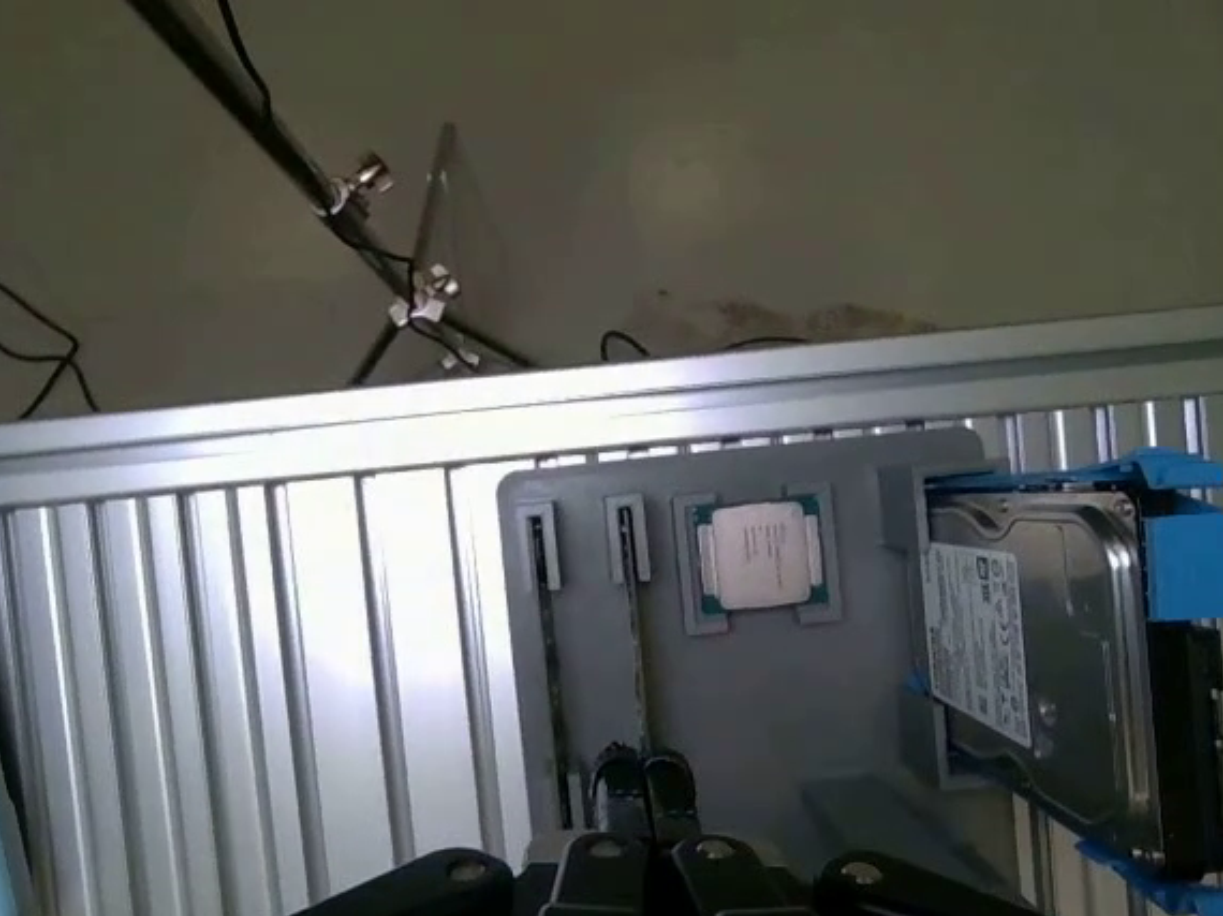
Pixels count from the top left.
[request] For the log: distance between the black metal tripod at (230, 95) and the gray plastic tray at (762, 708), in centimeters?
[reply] 34.7 cm
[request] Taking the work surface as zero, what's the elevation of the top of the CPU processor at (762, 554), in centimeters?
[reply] 2.2 cm
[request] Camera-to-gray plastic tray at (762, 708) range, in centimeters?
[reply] 35.7 cm
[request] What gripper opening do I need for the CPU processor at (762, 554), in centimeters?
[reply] 5.0 cm
